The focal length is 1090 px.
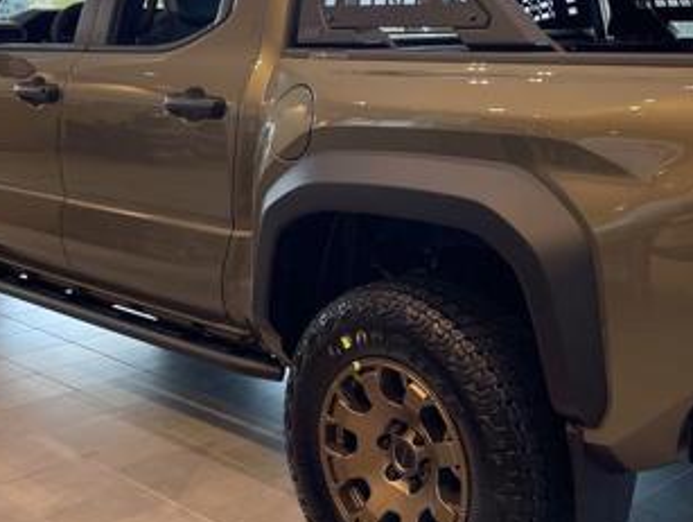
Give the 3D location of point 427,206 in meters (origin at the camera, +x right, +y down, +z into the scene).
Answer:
(0.16, -0.11, 2.21)

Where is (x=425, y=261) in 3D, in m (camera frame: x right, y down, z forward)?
(0.20, 0.00, 2.70)

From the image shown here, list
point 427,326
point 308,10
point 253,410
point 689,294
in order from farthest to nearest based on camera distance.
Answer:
point 253,410 > point 308,10 > point 427,326 > point 689,294

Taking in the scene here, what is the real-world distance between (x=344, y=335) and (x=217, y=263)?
584mm

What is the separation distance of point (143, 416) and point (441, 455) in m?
1.74

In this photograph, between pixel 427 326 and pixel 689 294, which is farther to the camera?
pixel 427 326

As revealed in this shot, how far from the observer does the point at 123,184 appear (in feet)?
10.3

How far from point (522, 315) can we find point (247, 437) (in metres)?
1.53

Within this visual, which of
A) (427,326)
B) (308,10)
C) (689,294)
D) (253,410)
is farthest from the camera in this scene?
(253,410)

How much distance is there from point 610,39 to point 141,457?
1.98m

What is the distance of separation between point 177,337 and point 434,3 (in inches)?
48.4

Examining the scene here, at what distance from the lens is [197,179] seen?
9.47 feet

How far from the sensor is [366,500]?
8.27ft

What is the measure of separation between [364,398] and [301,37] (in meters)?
0.88

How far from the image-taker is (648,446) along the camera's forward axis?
199cm

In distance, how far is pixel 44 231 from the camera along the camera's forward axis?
354 cm

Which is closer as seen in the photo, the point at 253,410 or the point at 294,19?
the point at 294,19

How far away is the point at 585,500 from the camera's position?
213 centimetres

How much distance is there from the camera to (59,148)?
3374 millimetres

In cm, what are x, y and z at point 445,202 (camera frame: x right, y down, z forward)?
(20, -12, 216)

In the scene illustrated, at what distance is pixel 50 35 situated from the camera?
12.2 ft

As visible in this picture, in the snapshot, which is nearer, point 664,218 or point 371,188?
point 664,218

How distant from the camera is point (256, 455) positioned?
136 inches
